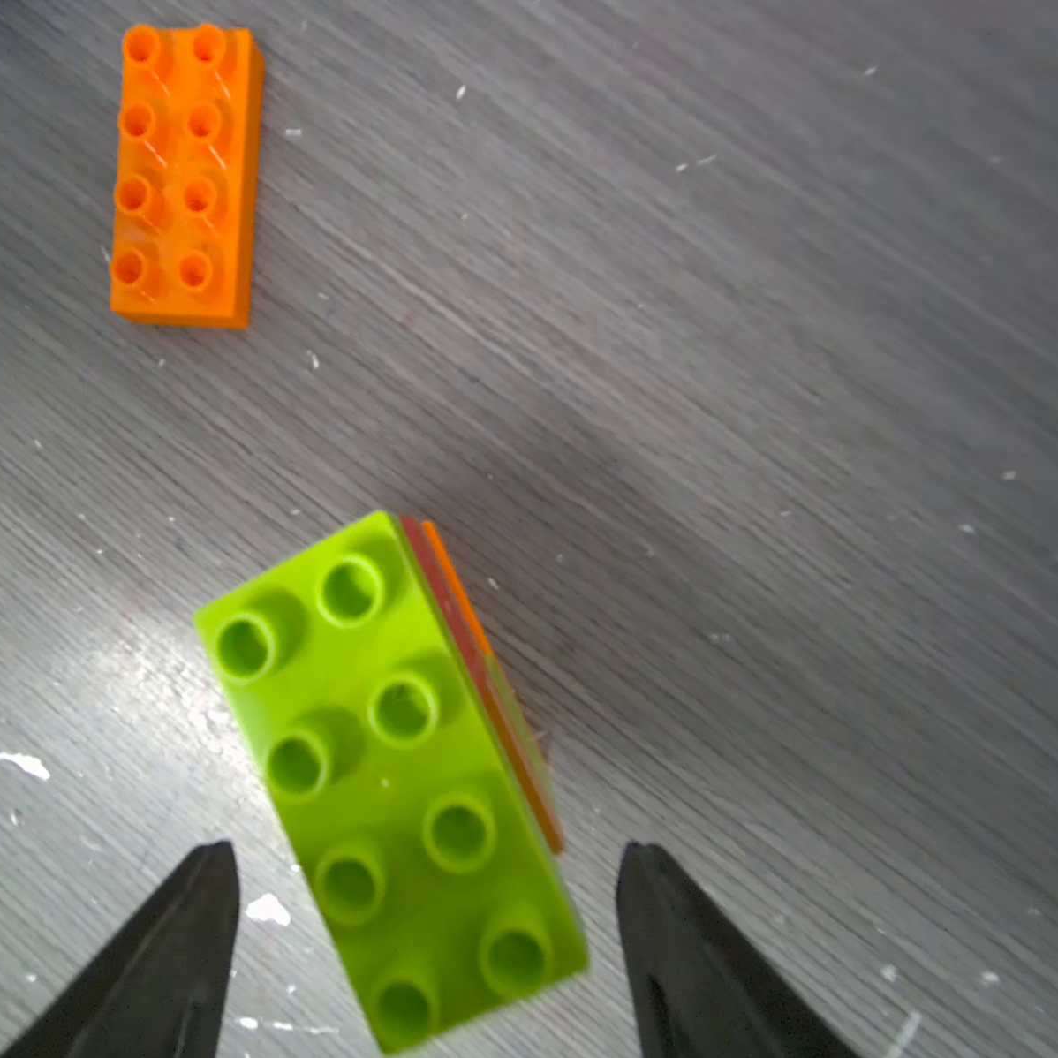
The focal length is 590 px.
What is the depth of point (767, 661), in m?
0.137
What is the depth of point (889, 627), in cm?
13.4
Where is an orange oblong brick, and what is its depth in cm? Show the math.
Pixel: (190, 71)
Opposite edges: (118, 170), (256, 178)
Apparent size = √((256 - 118)² + (178 - 170)²) = 138 px
Actual size ≈ 3.2 cm
Distance = focal length × actual size / apparent size = 590 × 3.2 / 138 = 13.7 cm
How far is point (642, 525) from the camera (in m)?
0.140
